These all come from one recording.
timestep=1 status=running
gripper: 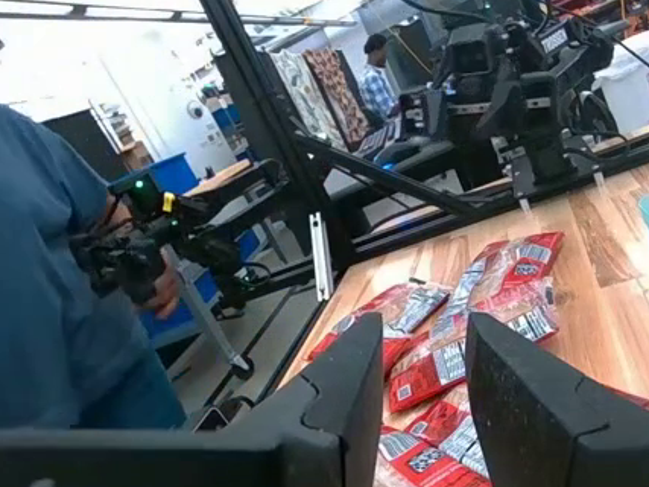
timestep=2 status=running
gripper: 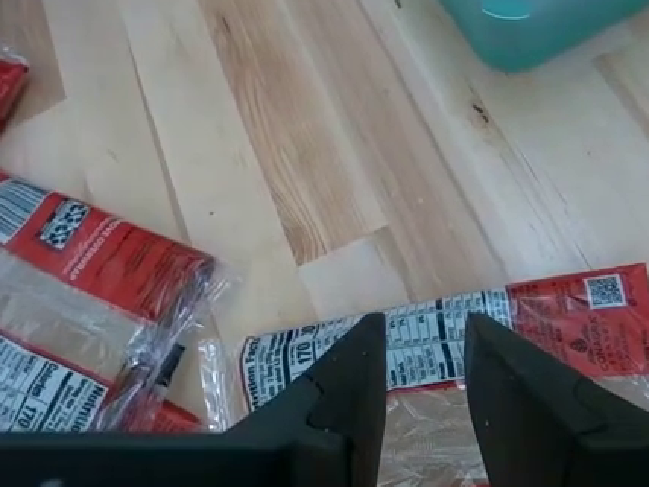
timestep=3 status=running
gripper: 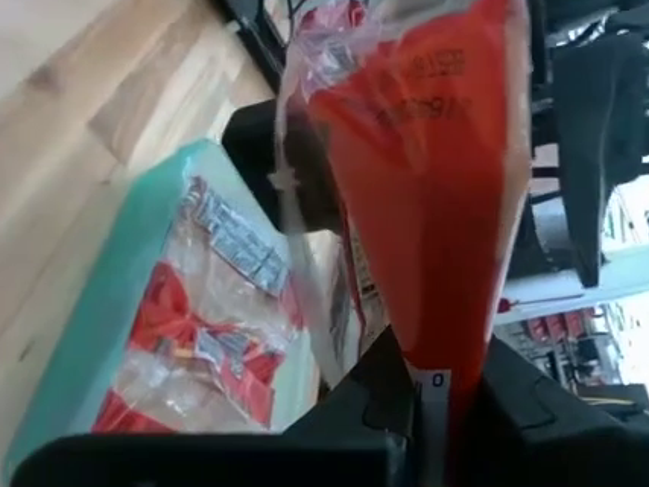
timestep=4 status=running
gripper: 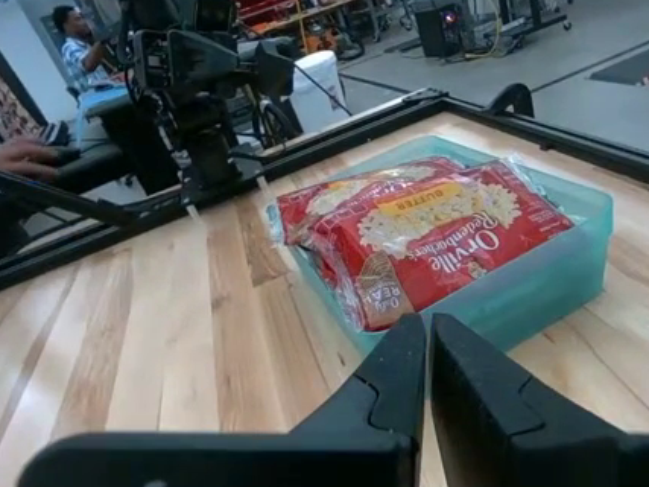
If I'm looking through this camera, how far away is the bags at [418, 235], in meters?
approximately 0.32m
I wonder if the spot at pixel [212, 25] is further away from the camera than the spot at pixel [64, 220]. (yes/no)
no
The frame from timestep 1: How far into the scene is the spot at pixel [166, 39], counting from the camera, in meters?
approximately 4.68m
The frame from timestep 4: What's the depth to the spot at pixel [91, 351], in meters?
approximately 0.50m
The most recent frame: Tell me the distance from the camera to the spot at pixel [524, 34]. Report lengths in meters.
approximately 5.30m
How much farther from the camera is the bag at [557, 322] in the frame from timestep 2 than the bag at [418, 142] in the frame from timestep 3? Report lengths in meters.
0.09m
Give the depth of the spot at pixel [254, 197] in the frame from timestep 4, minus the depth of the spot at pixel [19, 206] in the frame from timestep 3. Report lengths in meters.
0.42m
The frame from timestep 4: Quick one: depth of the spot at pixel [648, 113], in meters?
approximately 2.89m
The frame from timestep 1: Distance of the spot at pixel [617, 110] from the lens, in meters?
approximately 3.04m
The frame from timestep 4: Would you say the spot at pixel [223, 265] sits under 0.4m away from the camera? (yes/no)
no
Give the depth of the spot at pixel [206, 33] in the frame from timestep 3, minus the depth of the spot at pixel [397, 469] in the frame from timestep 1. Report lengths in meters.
0.26m
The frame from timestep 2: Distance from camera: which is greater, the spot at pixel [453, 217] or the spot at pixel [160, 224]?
the spot at pixel [160, 224]
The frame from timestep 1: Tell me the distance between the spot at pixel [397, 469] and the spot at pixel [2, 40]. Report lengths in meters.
approximately 4.62m
